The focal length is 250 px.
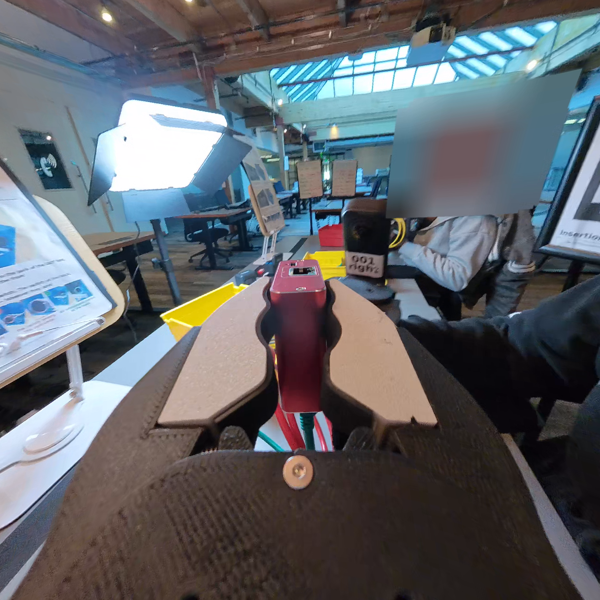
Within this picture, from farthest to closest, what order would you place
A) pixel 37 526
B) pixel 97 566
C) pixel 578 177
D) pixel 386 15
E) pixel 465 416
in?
pixel 386 15, pixel 578 177, pixel 37 526, pixel 465 416, pixel 97 566

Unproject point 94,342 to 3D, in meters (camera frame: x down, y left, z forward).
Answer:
(0.339, 1.637, 2.002)

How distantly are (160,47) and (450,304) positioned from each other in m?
5.837

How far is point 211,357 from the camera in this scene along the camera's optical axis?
8.0cm

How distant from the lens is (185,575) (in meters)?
0.038

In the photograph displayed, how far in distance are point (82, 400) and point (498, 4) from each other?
6016 mm

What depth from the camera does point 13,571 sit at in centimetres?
26.0

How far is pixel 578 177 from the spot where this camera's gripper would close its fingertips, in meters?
0.751

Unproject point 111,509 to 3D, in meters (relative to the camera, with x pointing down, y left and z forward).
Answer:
(0.040, 0.036, 0.048)

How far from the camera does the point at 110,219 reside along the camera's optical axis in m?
4.785

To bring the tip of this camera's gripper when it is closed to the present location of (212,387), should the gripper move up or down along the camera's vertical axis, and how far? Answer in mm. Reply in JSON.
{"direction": "down", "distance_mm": 34}

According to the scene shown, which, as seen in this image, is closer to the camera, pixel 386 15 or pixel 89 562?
pixel 89 562

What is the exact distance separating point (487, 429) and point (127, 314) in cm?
291.0

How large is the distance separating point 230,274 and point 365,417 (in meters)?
3.492

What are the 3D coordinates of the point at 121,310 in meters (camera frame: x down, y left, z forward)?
(0.019, 0.329, 0.462)

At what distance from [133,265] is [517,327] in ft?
8.625

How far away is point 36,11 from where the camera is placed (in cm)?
318.0

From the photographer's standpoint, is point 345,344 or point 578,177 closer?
point 345,344

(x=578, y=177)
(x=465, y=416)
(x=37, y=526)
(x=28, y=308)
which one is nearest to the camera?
(x=465, y=416)

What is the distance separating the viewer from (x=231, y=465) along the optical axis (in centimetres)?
5.1

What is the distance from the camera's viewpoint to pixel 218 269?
3.583m

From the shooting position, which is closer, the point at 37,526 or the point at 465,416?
the point at 465,416

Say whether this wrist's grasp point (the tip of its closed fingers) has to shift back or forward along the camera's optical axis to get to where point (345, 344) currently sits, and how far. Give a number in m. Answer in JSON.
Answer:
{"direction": "back", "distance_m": 0.058}

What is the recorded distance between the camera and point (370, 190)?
3.375m

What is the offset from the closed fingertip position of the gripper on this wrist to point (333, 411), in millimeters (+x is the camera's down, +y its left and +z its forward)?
(41, -10, -71)

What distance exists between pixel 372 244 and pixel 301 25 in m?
5.712

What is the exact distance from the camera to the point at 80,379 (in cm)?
45.0
